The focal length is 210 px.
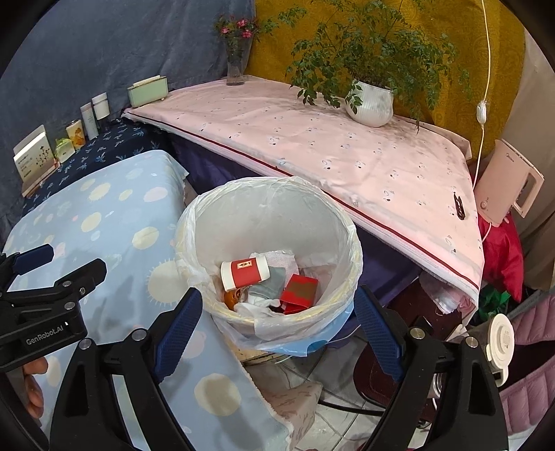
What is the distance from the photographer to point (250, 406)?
16.4cm

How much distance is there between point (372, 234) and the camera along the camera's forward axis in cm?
33.3

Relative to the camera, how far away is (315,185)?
343 mm

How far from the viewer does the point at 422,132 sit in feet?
2.02

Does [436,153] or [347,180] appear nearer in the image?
[347,180]

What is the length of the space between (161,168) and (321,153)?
0.35 meters

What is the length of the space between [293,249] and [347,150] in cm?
24.8

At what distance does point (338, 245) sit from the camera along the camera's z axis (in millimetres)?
329

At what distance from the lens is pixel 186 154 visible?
31.43 inches

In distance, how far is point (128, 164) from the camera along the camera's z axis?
0.43 meters

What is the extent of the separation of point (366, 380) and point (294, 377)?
1.575 ft

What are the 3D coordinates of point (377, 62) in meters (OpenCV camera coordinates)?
(0.316, -0.548, 0.473)

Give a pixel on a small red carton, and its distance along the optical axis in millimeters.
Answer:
[298, 290], 387 millimeters

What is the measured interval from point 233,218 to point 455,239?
1.297 ft

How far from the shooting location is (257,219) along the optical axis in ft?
1.35

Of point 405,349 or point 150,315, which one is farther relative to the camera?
point 150,315

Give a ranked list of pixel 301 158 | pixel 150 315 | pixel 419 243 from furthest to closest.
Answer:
1. pixel 301 158
2. pixel 419 243
3. pixel 150 315

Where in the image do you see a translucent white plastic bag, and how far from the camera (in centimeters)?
[267,194], 37.5 centimeters

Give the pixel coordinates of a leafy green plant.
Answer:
(376,52)

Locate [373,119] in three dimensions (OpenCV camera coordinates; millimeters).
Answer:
(286, -344, 542)
